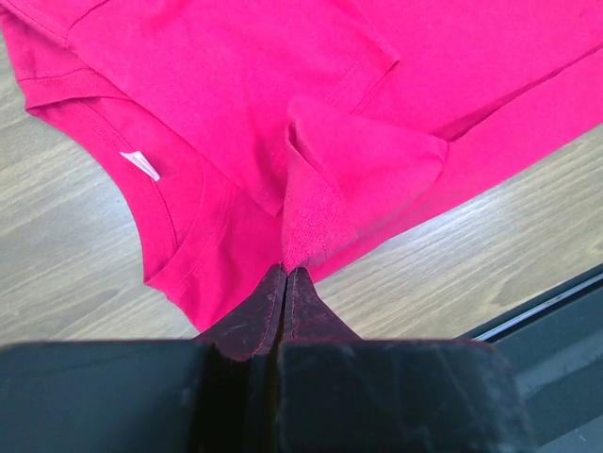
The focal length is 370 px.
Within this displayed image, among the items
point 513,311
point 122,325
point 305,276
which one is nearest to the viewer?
point 305,276

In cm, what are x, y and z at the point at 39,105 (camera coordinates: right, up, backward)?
(-18.9, 9.0, -26.0)

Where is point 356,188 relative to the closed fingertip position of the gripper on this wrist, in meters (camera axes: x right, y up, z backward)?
(0.043, 0.047, -0.111)

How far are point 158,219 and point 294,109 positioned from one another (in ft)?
0.449

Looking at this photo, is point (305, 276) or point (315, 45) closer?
point (305, 276)

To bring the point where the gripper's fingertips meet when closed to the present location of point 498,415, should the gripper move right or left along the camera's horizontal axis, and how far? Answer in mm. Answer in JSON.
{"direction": "right", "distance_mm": 22}

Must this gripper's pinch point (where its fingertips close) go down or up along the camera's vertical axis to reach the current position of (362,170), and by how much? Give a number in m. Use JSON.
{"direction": "up", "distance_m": 0.061}

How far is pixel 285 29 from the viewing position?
0.275 m

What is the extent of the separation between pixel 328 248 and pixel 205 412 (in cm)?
11.7

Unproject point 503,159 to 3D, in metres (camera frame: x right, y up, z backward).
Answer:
(0.163, 0.059, -0.298)

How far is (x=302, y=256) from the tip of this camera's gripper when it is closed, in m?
0.009

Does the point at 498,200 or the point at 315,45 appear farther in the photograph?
the point at 498,200

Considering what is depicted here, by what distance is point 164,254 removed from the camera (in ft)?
0.969

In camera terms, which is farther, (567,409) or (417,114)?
(567,409)

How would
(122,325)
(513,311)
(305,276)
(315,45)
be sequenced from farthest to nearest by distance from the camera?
(513,311)
(122,325)
(315,45)
(305,276)

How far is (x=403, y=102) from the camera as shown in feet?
0.947

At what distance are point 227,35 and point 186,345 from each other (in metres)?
0.289

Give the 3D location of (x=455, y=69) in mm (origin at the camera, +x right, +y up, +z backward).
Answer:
(121, 129, -291)

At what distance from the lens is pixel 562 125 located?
0.995ft

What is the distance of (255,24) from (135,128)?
0.394 ft

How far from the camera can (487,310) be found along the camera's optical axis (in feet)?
1.095

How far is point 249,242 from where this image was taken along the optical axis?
298 mm

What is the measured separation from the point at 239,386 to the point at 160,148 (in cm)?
26.8

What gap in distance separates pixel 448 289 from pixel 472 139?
130 millimetres

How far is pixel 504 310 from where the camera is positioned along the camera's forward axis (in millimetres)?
335

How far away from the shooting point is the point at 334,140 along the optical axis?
27.2cm

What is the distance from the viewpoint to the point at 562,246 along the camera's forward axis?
33.0 centimetres
